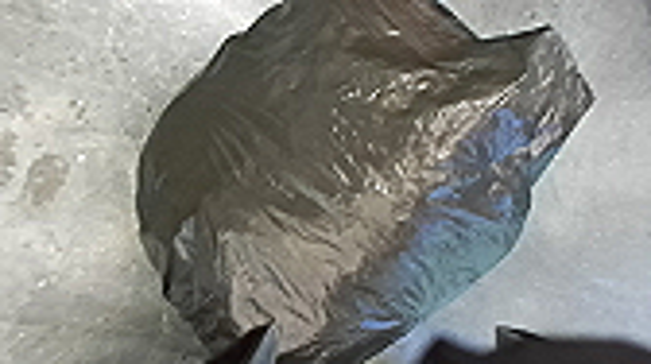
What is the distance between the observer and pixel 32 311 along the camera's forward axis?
311mm

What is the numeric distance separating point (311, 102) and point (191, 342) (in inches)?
12.23

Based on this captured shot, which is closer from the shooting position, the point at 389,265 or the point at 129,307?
the point at 389,265

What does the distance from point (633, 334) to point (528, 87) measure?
1.085 metres

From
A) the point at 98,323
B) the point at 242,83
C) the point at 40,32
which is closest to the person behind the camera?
the point at 242,83

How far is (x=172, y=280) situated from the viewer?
0.222m

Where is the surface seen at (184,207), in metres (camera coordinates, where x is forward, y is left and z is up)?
(0.210, 0.084, -0.015)

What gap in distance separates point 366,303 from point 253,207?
9.3cm

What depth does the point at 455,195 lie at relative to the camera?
0.205 meters

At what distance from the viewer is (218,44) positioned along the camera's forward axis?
0.347 m

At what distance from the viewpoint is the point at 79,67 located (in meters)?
0.299

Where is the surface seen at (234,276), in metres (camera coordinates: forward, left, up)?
(0.201, 0.052, -0.054)

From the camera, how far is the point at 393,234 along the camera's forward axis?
20.5cm

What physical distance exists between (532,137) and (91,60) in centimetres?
34.5

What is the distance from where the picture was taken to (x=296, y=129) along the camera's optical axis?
20.2 cm

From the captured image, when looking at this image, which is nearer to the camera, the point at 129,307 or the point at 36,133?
the point at 36,133

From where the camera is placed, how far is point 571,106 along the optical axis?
201mm
